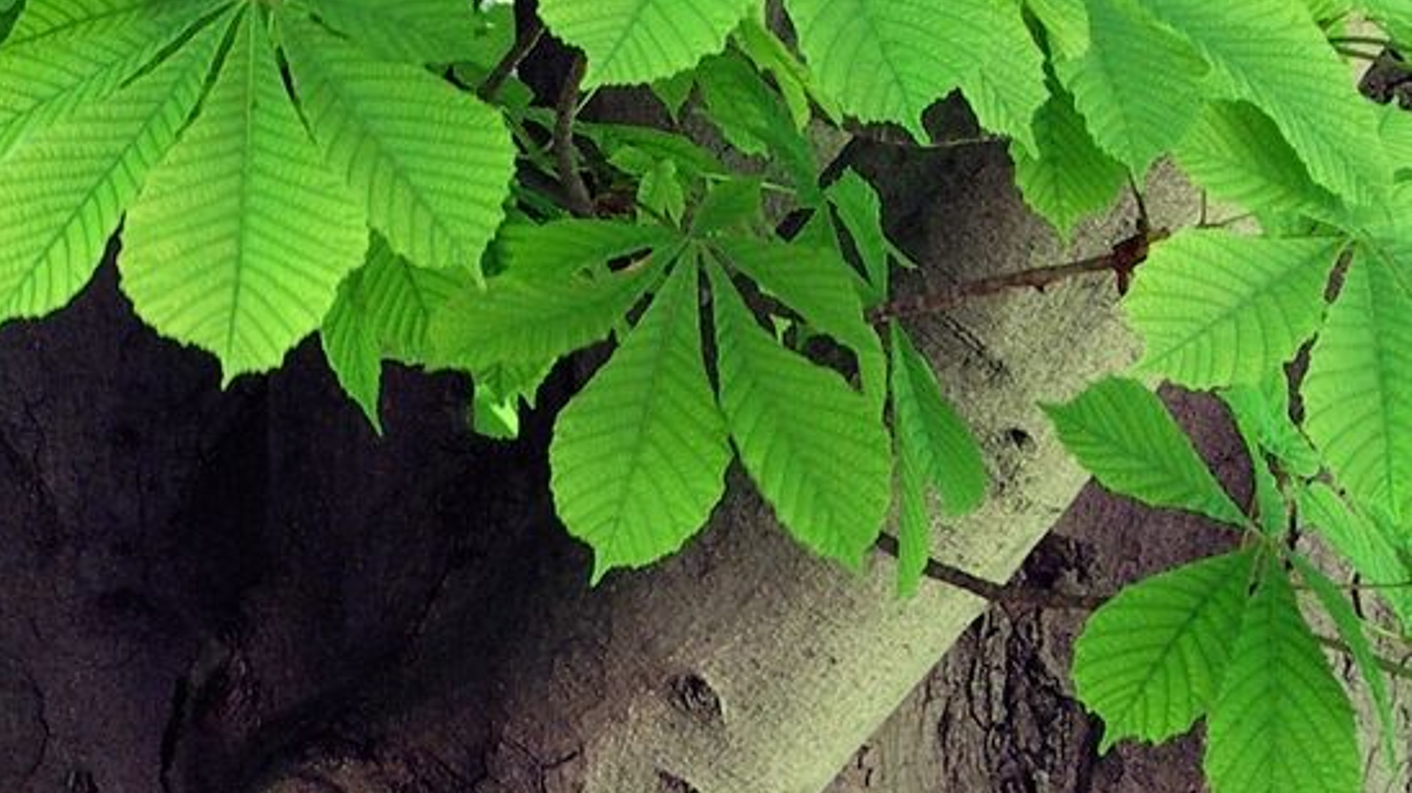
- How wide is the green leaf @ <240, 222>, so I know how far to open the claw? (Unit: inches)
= 3.7
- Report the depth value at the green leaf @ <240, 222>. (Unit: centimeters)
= 167.1
